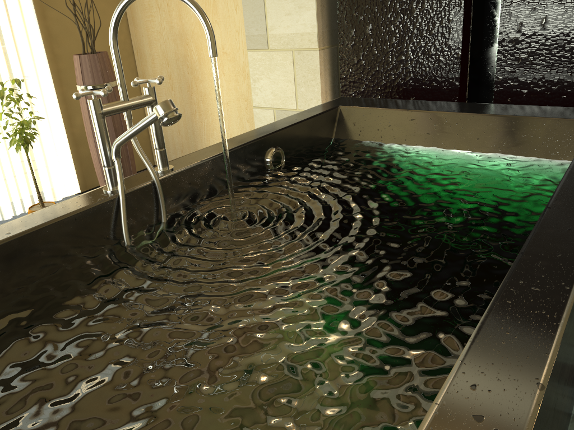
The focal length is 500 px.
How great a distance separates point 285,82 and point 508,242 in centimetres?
178

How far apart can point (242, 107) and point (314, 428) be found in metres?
2.84

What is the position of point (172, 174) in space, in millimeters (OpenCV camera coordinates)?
(-308, -87, 1337)

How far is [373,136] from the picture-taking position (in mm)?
1884

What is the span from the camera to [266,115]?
9.11ft

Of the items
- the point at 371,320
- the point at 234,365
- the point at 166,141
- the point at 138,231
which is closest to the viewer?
the point at 234,365

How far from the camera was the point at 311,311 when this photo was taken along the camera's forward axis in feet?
2.91

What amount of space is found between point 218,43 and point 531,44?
1.96 meters

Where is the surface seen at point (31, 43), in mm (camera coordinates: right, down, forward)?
(-1588, -1020, 3085)

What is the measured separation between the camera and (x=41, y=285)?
1.05 m

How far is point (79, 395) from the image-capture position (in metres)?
0.73

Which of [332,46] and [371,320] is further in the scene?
[332,46]

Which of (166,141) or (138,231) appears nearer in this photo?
(138,231)

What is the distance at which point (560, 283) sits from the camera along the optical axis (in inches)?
27.8

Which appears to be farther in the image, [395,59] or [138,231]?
[395,59]

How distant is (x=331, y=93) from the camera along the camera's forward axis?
8.53 ft

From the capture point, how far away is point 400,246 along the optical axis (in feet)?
3.60

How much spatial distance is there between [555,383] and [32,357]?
2.63 ft

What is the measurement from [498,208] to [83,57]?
2286 mm

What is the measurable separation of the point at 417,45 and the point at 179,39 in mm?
1860

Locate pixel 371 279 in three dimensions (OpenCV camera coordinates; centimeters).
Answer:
(17, 14, 97)

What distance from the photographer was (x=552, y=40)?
6.11 ft

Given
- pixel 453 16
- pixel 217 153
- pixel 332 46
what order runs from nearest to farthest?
pixel 217 153, pixel 453 16, pixel 332 46
